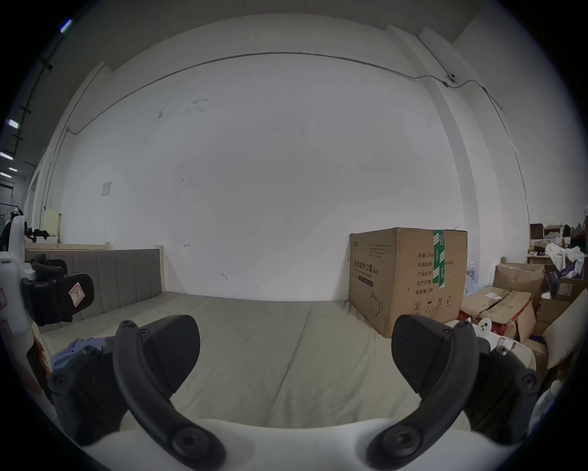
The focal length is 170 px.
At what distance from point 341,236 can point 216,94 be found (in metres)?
1.878

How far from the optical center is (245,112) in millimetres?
1292

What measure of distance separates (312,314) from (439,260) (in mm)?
758

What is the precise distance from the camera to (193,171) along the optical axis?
1.250m

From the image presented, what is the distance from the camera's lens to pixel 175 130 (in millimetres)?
1263

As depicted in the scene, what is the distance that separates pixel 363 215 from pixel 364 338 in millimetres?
900

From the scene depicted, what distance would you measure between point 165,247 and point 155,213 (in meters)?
0.330

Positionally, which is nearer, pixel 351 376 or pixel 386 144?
pixel 351 376

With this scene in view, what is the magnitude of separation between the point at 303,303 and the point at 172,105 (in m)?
2.431

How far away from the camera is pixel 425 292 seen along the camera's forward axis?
63.1 cm

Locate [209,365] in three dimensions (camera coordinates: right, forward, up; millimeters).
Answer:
(-282, 434, -434)

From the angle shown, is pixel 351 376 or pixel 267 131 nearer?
pixel 351 376

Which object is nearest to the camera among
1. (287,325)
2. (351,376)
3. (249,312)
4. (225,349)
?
(351,376)

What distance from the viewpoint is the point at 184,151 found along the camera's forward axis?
125.5 centimetres

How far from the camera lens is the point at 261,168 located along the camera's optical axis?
126.9 centimetres

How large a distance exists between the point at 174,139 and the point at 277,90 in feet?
3.645

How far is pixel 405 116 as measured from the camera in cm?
131.1

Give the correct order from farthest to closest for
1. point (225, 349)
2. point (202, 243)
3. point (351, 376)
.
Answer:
point (202, 243)
point (225, 349)
point (351, 376)

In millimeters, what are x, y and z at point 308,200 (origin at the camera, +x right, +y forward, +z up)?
(109, 1268, 260)

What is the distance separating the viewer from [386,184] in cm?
128.2

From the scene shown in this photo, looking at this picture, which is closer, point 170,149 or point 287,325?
point 287,325

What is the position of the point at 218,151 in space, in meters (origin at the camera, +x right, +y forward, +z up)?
(-0.633, 1.265, 0.709)

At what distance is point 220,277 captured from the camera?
122.1 cm
